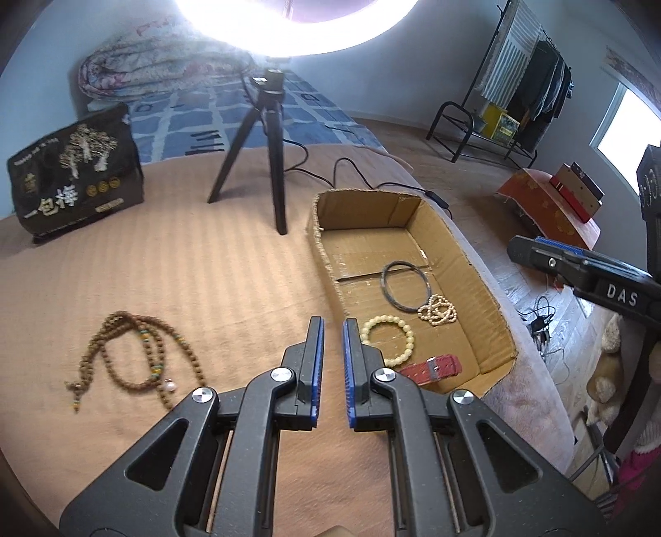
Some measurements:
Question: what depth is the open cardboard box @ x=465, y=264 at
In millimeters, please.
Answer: 286 mm.

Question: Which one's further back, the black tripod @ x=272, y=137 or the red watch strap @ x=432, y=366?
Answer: The black tripod.

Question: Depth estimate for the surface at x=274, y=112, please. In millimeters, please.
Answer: 251 mm.

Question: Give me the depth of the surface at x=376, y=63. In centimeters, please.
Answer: 130 cm.

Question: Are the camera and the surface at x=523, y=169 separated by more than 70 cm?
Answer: Yes.

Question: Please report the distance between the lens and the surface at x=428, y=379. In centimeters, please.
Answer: 18 cm.

